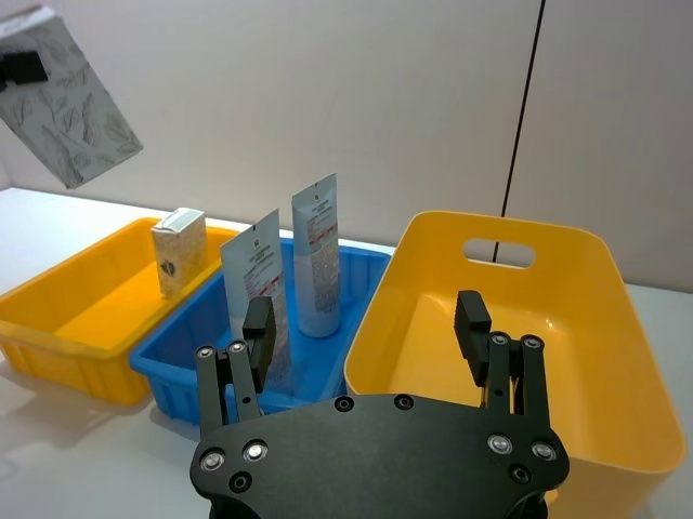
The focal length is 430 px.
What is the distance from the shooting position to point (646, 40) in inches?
16.42

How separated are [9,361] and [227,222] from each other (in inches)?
14.91

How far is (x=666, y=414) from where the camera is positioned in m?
0.237

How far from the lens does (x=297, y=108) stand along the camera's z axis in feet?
1.905

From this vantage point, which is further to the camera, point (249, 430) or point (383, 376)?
point (383, 376)

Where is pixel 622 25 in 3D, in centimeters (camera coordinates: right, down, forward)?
(27.1, -23.0, 41.7)

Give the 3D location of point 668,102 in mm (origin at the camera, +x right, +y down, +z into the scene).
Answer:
(332, -162, 437)

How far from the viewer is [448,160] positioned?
0.547 meters

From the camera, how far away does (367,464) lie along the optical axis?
10.5 centimetres

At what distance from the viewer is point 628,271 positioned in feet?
1.778

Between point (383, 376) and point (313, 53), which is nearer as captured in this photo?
point (383, 376)

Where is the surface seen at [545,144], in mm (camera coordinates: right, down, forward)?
(232, -134, 498)

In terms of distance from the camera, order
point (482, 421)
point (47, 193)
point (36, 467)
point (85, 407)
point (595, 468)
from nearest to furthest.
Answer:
point (482, 421) < point (595, 468) < point (36, 467) < point (85, 407) < point (47, 193)

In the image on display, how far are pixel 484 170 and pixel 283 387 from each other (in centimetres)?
36.1

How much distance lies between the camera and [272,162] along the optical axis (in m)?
0.641

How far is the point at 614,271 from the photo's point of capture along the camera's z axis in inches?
13.96

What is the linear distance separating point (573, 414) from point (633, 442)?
97mm

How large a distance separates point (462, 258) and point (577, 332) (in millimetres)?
134

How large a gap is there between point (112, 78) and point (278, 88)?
28.9 centimetres

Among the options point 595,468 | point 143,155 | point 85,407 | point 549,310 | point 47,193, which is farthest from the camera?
point 47,193

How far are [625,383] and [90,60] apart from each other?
79.7cm

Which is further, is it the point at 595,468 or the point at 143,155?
the point at 143,155

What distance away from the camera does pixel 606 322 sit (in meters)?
0.351
